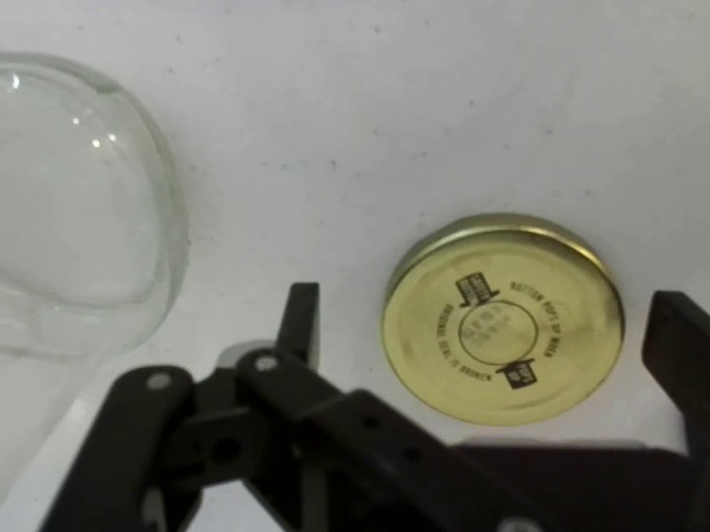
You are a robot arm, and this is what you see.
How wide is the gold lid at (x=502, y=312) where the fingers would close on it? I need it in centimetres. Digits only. 6.5
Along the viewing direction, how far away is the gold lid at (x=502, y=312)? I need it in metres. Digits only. 0.164
